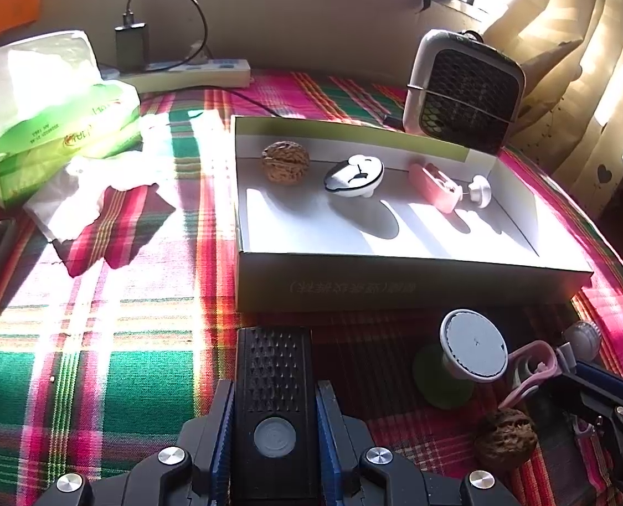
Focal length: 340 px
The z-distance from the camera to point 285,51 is 20.8 inches.
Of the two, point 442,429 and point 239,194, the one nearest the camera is point 442,429.
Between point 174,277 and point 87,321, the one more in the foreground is point 87,321.
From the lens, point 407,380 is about 5.5 inches away.
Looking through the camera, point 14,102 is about 6.3 inches away.
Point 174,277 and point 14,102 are 7.6 inches apart.
